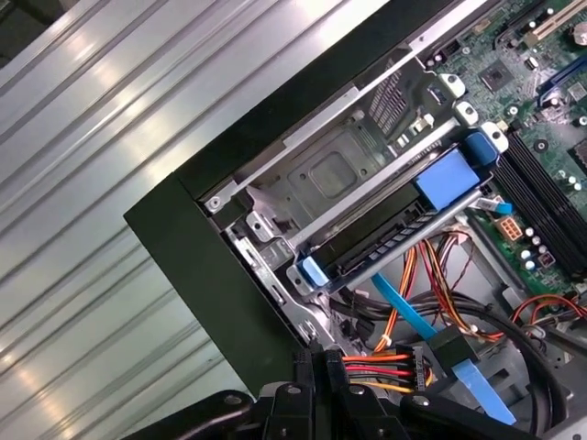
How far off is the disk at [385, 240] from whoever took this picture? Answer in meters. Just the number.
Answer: 0.191
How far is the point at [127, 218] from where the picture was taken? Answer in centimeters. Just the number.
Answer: 18.3
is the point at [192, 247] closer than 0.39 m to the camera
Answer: yes
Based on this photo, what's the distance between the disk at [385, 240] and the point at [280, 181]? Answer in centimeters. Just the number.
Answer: 17.1
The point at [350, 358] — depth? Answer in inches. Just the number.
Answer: 6.8
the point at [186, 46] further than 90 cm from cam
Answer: no
